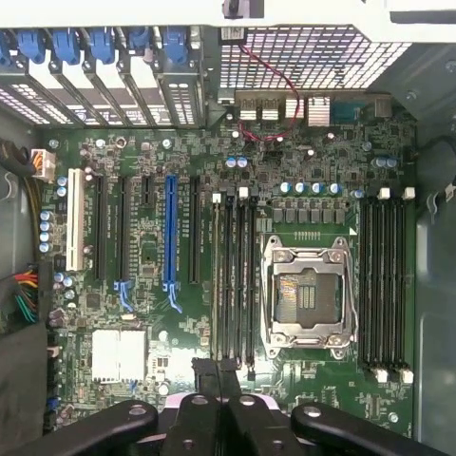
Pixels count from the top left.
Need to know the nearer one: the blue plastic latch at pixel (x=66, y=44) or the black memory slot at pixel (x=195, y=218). The blue plastic latch
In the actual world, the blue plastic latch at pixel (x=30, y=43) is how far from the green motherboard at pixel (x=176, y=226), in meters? 0.170 meters
